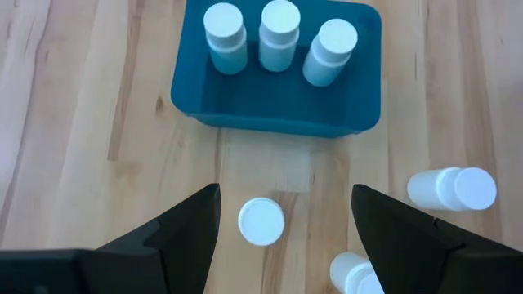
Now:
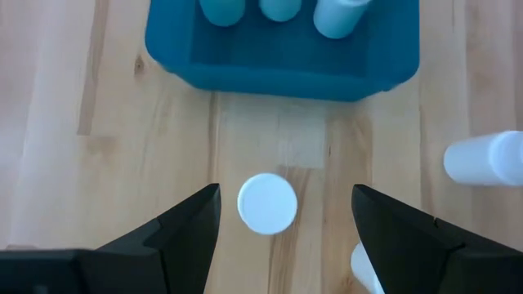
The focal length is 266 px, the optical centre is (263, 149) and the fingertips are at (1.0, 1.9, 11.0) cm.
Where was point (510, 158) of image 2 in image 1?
[451, 189]
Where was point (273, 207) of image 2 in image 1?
[266, 223]
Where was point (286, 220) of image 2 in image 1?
[276, 234]
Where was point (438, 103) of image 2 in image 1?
[403, 140]
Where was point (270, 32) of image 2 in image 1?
[267, 79]
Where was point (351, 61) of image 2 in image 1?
[332, 105]
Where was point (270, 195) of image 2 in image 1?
[264, 214]
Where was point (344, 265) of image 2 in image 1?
[324, 273]
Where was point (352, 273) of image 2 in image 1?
[331, 281]
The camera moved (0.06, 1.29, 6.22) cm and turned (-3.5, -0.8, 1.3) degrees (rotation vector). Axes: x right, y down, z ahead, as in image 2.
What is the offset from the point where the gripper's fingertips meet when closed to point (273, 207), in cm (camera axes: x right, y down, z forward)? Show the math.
Match in image 1: (266, 223)
Lens distortion: small
With the camera's turn undone = (266, 223) rotated by (3.5, 0.8, -1.3) degrees = (271, 206)
Parallax in x = 271 - 273 = -2 px, too small to triangulate
Estimated depth ≈ 17.8 cm
Right of the camera = (x - centre x) * depth / focal length = (273 - 263) * 17.8 / 266 = 0.7 cm
Down from the camera = (y - centre y) * depth / focal length = (207 - 149) * 17.8 / 266 = 3.9 cm
From the fingertips = (right, down, depth) - fingertips = (0.7, 3.9, 17.8) - (1.0, 1.9, 11.0) = (-0.3, 2.0, 6.8) cm
Is that point where the fingertips would close? no
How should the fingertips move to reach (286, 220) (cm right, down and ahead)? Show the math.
Match in image 1: (276, 234)
Lens distortion: small
With the camera's turn undone = (276, 234) rotated by (3.5, 0.8, -1.3) degrees = (281, 216)
Parallax in x = 281 - 286 = -5 px, too small to triangulate
Estimated depth ≈ 17.8 cm
Right of the camera = (x - centre x) * depth / focal length = (286 - 263) * 17.8 / 266 = 1.5 cm
Down from the camera = (y - centre y) * depth / focal length = (220 - 149) * 17.8 / 266 = 4.8 cm
From the fingertips = (right, down, depth) - fingertips = (1.5, 4.8, 17.8) - (1.0, 1.9, 11.0) = (0.5, 2.9, 6.8) cm
Is that point where the fingertips would close? no
